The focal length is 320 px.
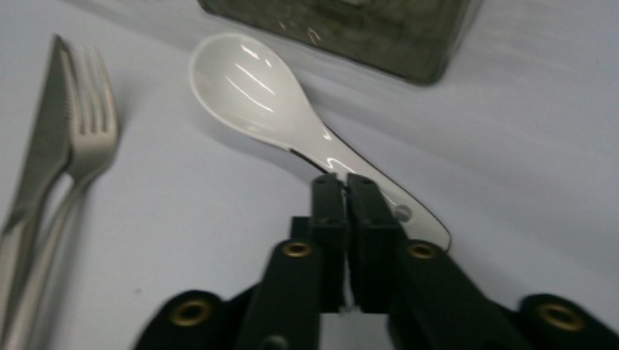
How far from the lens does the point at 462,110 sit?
13.7cm

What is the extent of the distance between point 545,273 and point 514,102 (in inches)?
2.82

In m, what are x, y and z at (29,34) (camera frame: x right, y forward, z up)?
(-0.175, 0.198, 0.089)

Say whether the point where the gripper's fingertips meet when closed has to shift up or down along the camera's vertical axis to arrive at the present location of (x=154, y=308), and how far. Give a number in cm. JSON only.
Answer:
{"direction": "down", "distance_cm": 4.0}

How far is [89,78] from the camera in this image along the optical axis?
0.173m

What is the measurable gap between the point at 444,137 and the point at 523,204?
3.8 centimetres

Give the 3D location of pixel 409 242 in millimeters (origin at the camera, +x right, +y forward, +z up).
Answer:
(23, 73, -15)

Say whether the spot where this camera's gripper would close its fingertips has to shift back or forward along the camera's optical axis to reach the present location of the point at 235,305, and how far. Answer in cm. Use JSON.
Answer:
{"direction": "back", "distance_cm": 5.0}

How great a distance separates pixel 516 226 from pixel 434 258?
0.216 feet

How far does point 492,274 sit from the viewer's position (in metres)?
0.107

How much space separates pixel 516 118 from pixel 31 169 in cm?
21.9

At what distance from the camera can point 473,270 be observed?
10.8 cm

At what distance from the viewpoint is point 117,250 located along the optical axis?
12.7 centimetres

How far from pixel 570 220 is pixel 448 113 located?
60 mm

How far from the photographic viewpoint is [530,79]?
5.51 inches

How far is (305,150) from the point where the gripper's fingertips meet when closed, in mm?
25

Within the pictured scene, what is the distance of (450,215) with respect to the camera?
0.118 meters

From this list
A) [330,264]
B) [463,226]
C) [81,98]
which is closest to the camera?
[330,264]

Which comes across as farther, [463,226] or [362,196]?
[463,226]

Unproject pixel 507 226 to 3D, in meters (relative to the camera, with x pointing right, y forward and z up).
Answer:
(0.072, 0.113, -0.018)

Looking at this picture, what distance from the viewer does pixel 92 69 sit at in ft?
0.579

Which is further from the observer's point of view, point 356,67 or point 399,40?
point 356,67

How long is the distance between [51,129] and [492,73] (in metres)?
0.214

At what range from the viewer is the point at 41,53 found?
18.9 centimetres

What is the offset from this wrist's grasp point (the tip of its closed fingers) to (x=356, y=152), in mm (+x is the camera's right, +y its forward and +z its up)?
(11, 17, 18)

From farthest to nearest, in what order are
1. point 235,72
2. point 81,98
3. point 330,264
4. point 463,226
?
point 81,98
point 235,72
point 463,226
point 330,264

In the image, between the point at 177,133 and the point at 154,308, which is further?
the point at 177,133
